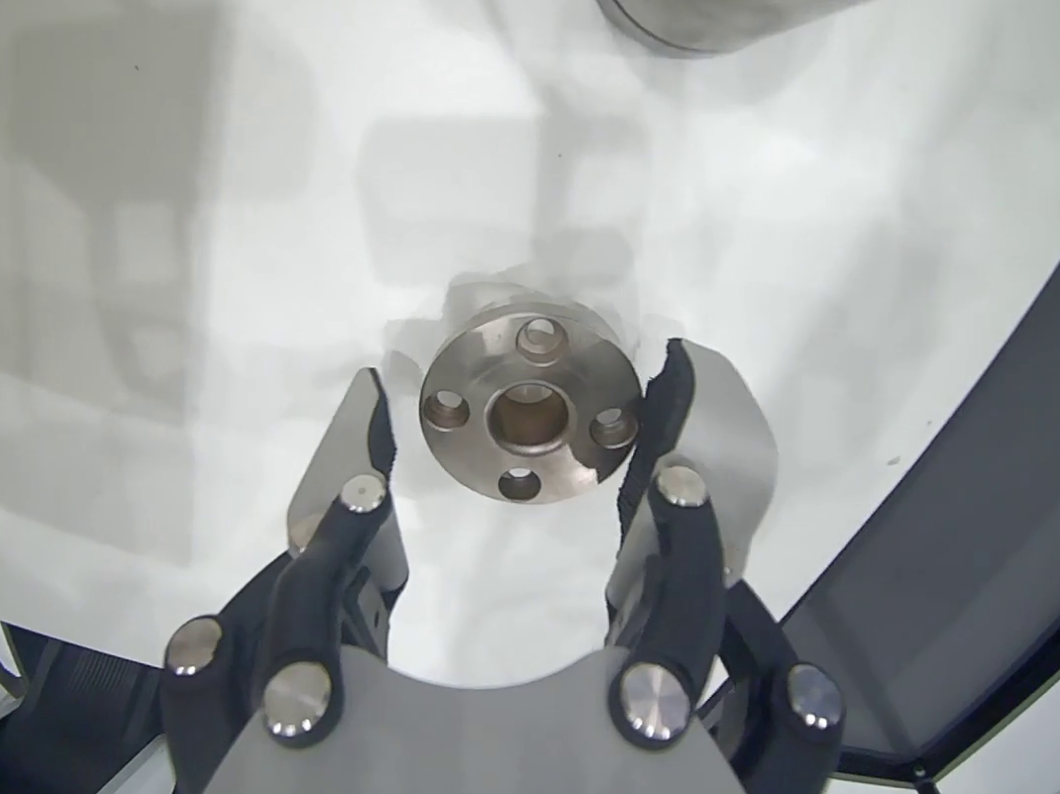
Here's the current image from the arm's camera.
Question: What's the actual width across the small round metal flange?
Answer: 52 millimetres

